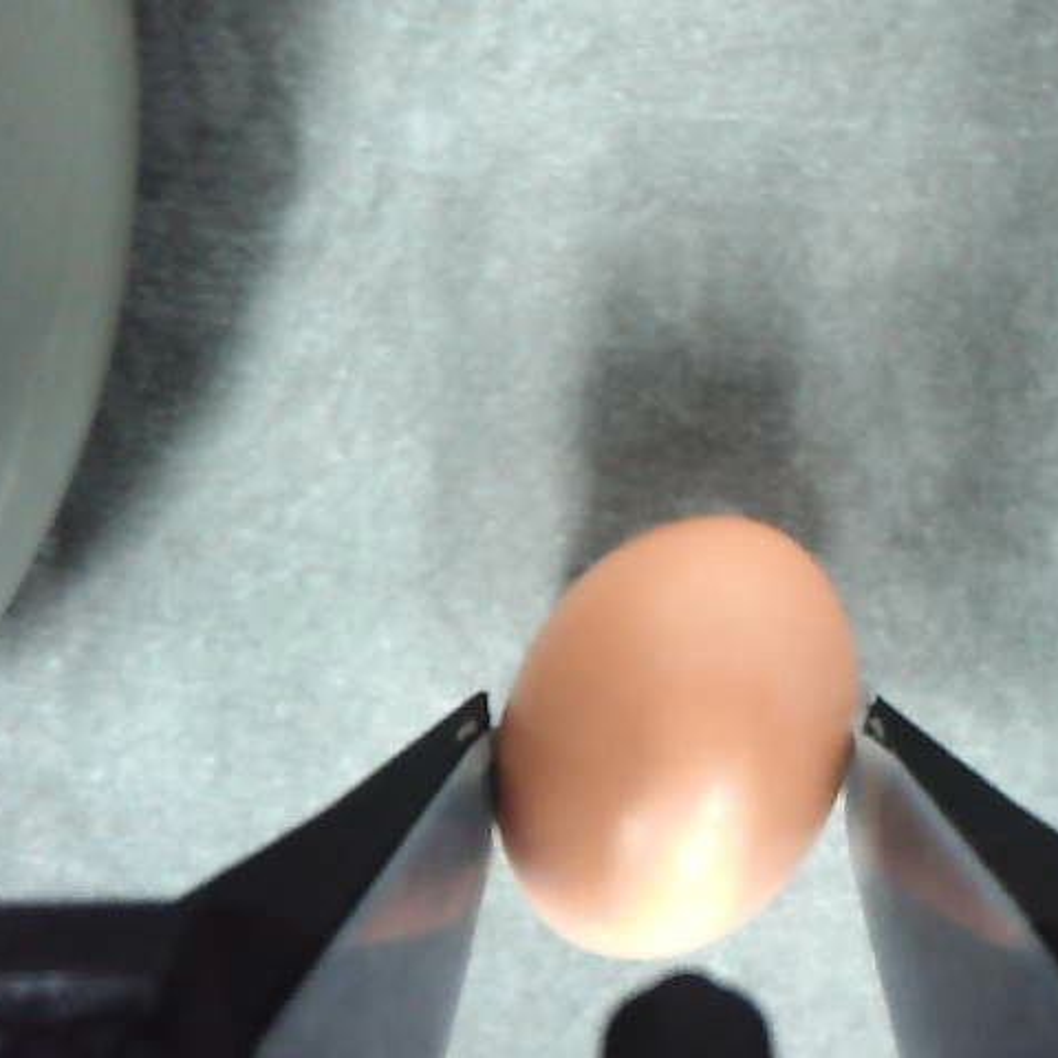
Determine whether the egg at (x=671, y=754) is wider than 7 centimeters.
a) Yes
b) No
b
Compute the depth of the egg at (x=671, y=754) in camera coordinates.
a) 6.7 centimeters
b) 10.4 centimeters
b
